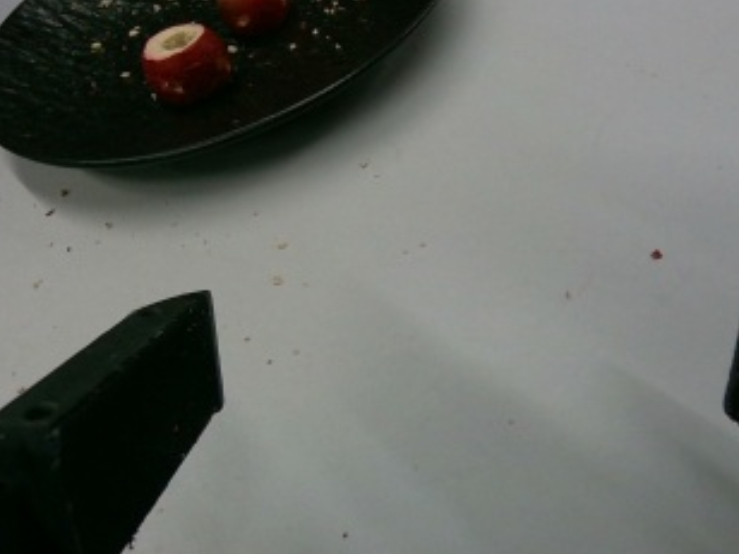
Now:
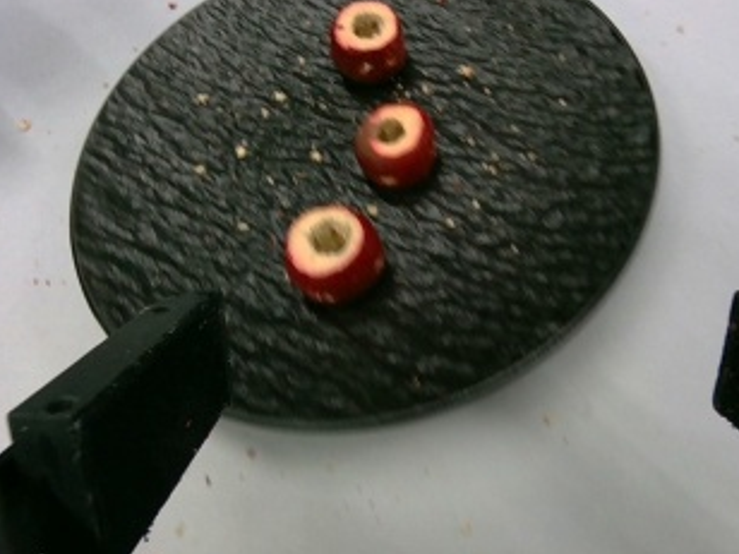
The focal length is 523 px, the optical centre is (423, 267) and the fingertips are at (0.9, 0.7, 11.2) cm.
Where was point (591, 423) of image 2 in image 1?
[400, 160]
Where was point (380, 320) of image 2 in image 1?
[221, 105]
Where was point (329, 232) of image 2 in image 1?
[178, 37]
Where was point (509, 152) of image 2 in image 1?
out of view
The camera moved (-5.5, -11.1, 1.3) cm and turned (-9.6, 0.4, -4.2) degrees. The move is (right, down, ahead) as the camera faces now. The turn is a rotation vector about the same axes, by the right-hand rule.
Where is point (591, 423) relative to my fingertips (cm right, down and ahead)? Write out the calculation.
In image 1: (400, 160)
Lens distortion: small
With the camera's turn undone = (400, 160) rotated by (9.6, -0.4, 4.2) degrees = (407, 63)
Shift in y = 63 - 423 = -360 px
Pixels from centre = 63 - 267 = -204 px
Depth = (focal length × move down - pixels from centre × move ahead) / shift = (523 × (-11.1) - (-204) × 1.3) / (-360) = (-5805.3 - (-265.2)) / (-360) = -5540.1 / (-360) = 15.4 cm
Right of the camera = (x - centre x) × depth / focal length = (591 - 423) × 15.4 / 523 = 4.9 cm
Down from the camera = (y - centre y) × depth / focal length = (423 - 267) × 15.4 / 523 = 4.6 cm
From the fingertips = (right, down, depth) - fingertips = (4.9, 4.6, 15.4) - (0.9, 0.7, 11.2) = (4.0, 3.9, 4.2) cm
Would the fingertips close on that exact spot? no
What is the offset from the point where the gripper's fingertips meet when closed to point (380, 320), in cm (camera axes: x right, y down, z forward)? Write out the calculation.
In image 1: (221, 105)
Lens distortion: small
With the camera's turn undone = (221, 105) rotated by (9.6, -0.4, 4.2) degrees = (219, -14)
Shift in y = -14 - 320 = -334 px
Pixels from centre = -14 - 267 = -281 px
Depth = (focal length × move down - pixels from centre × move ahead) / shift = (523 × (-11.1) - (-281) × 1.3) / (-334) = (-5805.3 - (-365.3)) / (-334) = -5440 / (-334) = 16.3 cm
Right of the camera = (x - centre x) × depth / focal length = (380 - 423) × 16.3 / 523 = -1.3 cm
Down from the camera = (y - centre y) × depth / focal length = (320 - 267) × 16.3 / 523 = 1.7 cm
From the fingertips = (right, down, depth) - fingertips = (-1.3, 1.7, 16.3) - (0.9, 0.7, 11.2) = (-2.2, 1.0, 5.1) cm
Would the fingertips close on that exact spot? no
